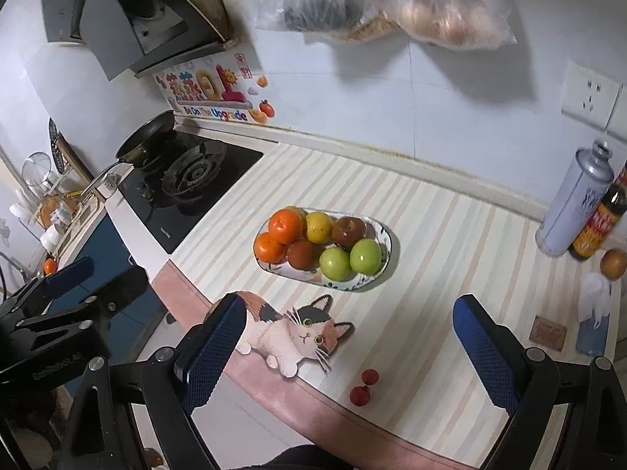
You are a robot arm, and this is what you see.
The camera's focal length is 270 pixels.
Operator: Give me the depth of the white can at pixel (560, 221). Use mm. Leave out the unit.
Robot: 371
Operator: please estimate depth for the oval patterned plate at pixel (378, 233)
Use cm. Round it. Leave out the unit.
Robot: 52
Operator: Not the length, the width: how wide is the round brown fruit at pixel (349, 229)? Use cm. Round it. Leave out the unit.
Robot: 6
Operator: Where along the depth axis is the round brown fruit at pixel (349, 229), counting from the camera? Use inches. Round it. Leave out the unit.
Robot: 19
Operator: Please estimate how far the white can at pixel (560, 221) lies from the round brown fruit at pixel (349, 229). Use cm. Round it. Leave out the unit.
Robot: 38
